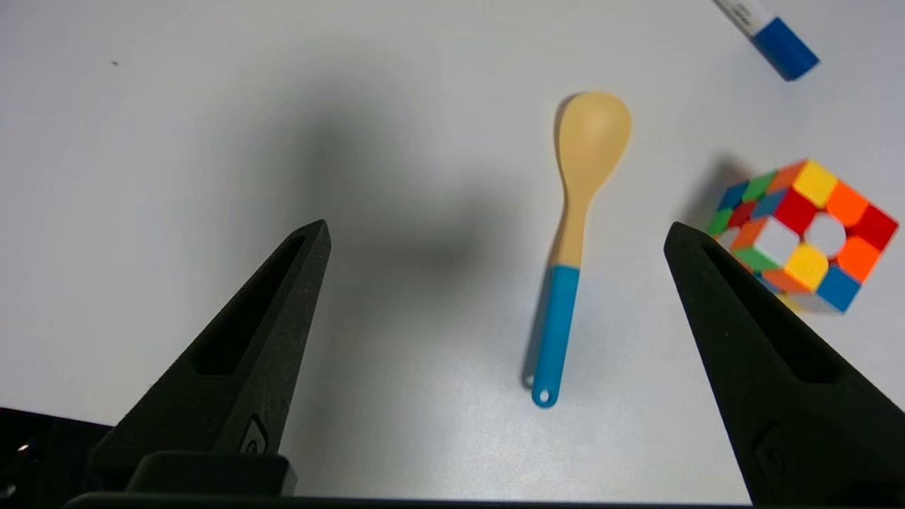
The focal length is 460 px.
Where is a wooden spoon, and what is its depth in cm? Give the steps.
Position in the image: (580, 213)
Edges: (553, 406), (598, 92)
Size in the image = sqrt((598 - 553)^2 + (406 - 92)^2) = 317 px
Real size: about 17.6 cm
Distance from the camera = focal length * real size / size in the image = 460 * 17.6 / 317 = 25.5 cm
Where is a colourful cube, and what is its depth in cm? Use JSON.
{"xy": [803, 234], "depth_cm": 21.7}
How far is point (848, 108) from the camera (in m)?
0.285
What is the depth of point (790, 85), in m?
0.283
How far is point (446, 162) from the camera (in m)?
0.267
